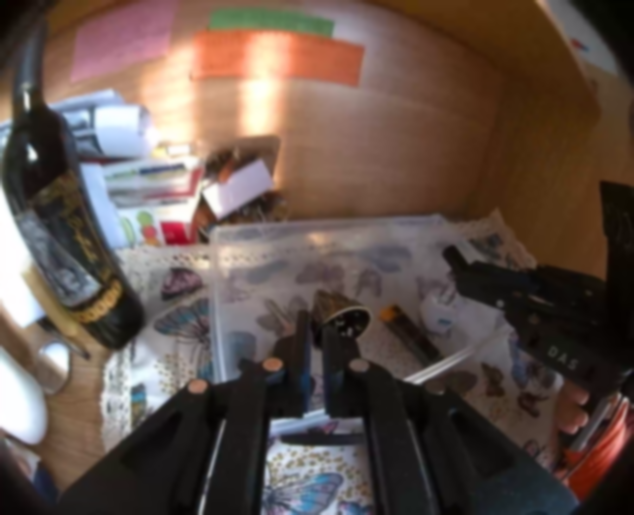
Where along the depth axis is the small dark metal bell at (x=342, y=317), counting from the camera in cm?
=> about 12.4 centimeters
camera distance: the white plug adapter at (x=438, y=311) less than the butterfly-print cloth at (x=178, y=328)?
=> no
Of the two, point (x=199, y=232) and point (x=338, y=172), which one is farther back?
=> point (x=338, y=172)
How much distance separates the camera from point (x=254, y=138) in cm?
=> about 27.1 centimeters
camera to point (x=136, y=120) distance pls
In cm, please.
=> about 12.0 centimeters
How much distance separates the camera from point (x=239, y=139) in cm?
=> about 26.6 centimeters
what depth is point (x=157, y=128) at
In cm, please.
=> about 21.7 centimeters
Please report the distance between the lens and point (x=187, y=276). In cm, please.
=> about 21.9 centimeters
